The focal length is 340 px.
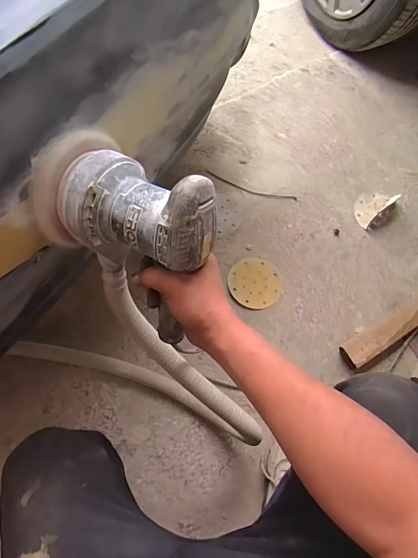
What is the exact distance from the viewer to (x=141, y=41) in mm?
404

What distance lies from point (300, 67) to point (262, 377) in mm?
1277

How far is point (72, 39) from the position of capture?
1.065 ft

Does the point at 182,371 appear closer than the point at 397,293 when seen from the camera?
Yes

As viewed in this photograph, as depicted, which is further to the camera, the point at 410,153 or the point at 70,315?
the point at 410,153

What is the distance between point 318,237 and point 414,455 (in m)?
0.75

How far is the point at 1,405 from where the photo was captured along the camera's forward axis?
80.2cm

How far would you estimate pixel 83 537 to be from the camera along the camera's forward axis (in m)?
0.44

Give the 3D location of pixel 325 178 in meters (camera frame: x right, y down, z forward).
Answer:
(0.358, -0.310, 1.065)

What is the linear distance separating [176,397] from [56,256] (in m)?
0.47

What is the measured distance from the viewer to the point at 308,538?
382 millimetres

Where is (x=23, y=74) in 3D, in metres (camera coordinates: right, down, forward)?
(-0.162, -0.179, 0.302)

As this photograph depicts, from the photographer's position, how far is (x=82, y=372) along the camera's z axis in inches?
32.41

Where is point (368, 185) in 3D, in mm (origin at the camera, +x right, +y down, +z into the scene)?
(483, -282, 1046)

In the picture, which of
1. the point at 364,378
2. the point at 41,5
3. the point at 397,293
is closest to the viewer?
the point at 41,5

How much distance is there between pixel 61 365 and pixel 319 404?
2.237 ft

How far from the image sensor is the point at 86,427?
0.79 meters

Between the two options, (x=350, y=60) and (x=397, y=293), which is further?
(x=350, y=60)

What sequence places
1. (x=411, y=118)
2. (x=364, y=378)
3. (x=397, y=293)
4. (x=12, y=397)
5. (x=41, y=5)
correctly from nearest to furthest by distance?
1. (x=41, y=5)
2. (x=364, y=378)
3. (x=12, y=397)
4. (x=397, y=293)
5. (x=411, y=118)

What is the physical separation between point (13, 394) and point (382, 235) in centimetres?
105.8

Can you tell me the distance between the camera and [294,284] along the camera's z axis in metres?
0.93

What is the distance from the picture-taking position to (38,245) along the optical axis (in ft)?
1.40
